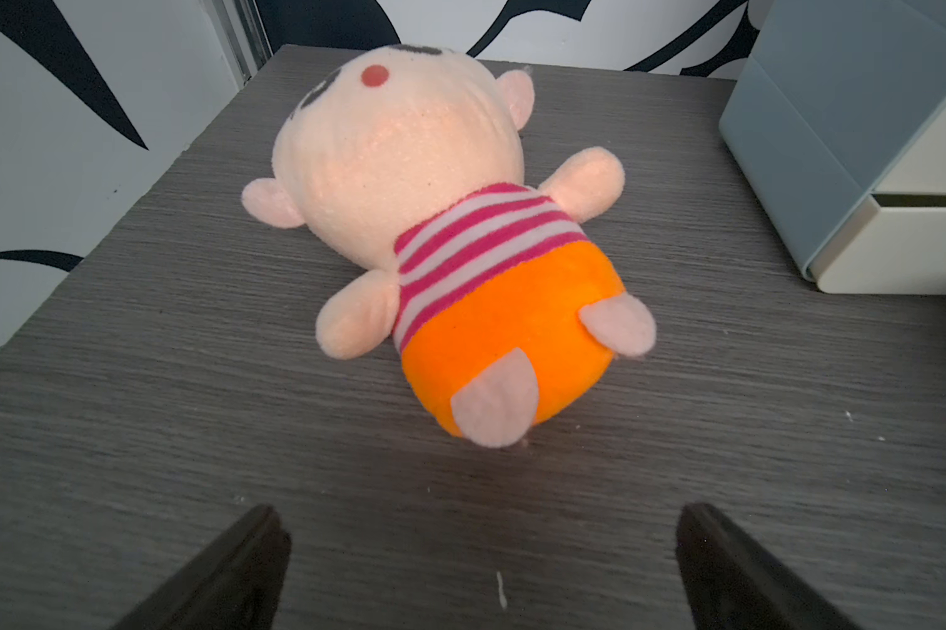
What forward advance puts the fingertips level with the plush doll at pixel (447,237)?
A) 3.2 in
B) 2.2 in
A

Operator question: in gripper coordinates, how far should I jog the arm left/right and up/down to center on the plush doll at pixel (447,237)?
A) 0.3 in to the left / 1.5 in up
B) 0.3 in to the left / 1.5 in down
A

